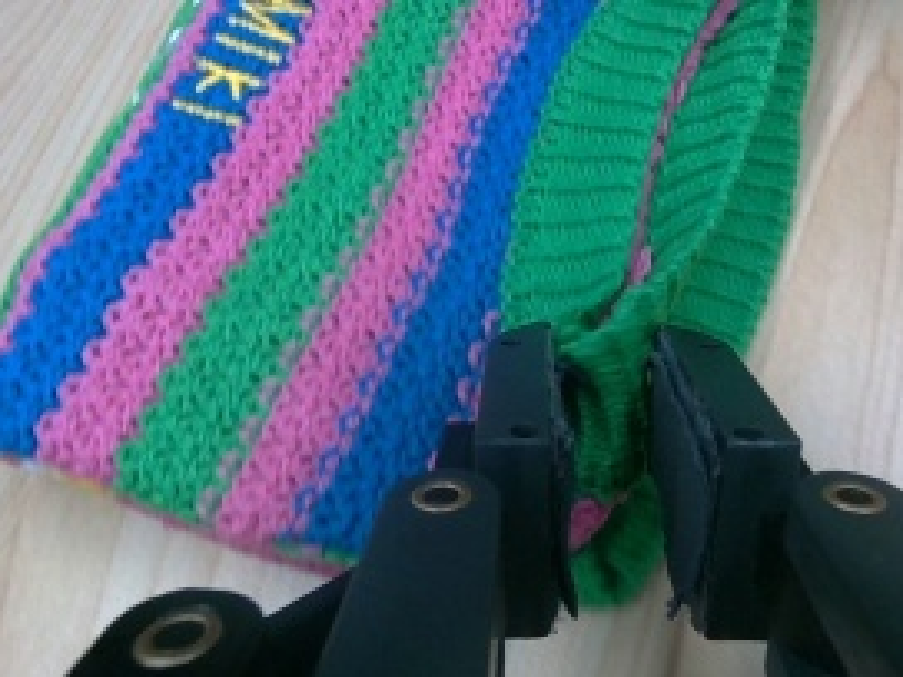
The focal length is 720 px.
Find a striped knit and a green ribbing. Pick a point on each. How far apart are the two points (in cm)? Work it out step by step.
Striped knit: pixel (396, 177), depth ≈ 12.8 cm
Green ribbing: pixel (177, 462), depth ≈ 11.3 cm
Gap in the image plane ≈ 5.9 cm
Depth gap = 12.8 - 11.3 = 1.5 cm
Total distance = √(gap in the image plane² + depth gap²) = √(5.9² + 1.5²) = 6.1 cm
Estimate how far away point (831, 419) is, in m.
0.12
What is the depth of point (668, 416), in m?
0.09
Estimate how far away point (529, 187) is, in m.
0.13
